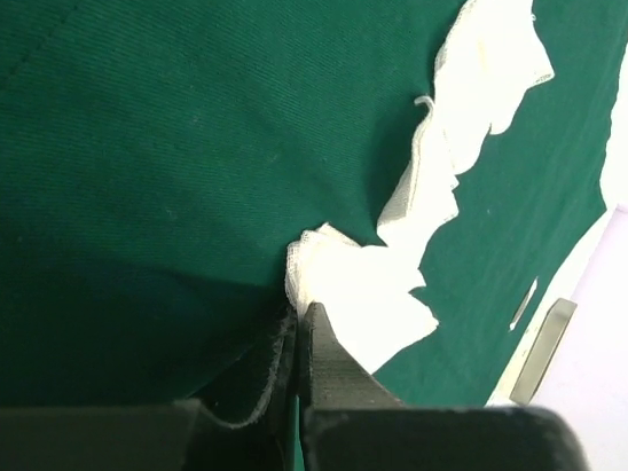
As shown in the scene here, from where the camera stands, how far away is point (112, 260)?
0.09 meters

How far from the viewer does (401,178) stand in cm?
15.3

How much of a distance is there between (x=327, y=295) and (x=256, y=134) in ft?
0.20

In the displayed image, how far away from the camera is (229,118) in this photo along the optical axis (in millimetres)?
99

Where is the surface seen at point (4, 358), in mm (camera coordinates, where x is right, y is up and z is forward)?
(-57, -23, 84)

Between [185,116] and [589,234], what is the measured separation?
0.80 metres

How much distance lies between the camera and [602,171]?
1.656 ft

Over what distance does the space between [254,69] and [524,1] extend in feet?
0.47

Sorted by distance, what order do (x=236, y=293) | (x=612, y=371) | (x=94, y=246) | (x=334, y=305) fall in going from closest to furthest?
(x=94, y=246) → (x=236, y=293) → (x=334, y=305) → (x=612, y=371)

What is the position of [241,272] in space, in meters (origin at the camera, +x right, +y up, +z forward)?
(-0.020, -0.010, 0.122)

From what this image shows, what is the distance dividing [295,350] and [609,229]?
103.7cm

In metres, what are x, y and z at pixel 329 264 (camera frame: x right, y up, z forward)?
(0.005, -0.009, 0.144)

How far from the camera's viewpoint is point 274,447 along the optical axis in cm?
8.0

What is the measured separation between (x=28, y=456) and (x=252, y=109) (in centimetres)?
8.4

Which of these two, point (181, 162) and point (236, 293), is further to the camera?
point (236, 293)

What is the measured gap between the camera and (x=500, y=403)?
0.72 m

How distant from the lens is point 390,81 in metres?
0.14

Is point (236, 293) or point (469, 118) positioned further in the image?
point (469, 118)

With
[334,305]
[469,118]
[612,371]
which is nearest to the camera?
[334,305]

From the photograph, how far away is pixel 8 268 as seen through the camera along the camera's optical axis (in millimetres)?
78

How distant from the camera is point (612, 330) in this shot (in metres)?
0.90

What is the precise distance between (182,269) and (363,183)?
0.223 ft

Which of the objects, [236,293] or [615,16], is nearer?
[236,293]
